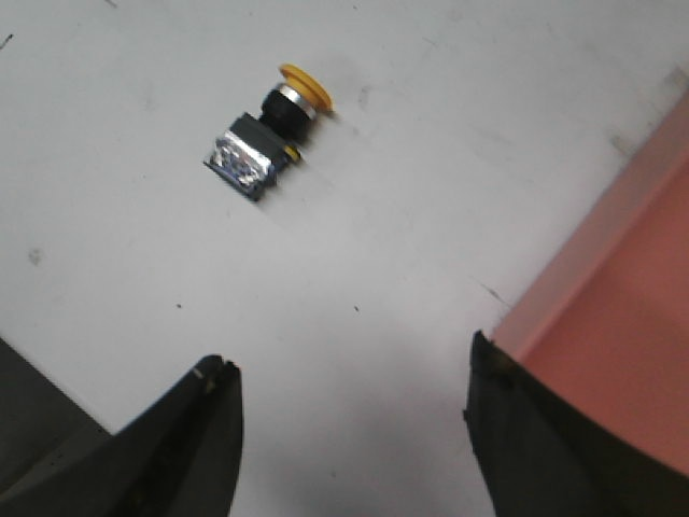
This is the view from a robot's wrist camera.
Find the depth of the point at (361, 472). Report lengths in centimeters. 30.5 centimeters
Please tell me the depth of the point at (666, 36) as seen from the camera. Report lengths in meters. 0.330 meters
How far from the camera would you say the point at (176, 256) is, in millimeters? 324 millimeters
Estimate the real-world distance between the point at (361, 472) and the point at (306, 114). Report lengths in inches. 8.2 inches
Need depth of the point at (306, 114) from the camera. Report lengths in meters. 0.309 meters
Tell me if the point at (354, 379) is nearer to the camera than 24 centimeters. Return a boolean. false
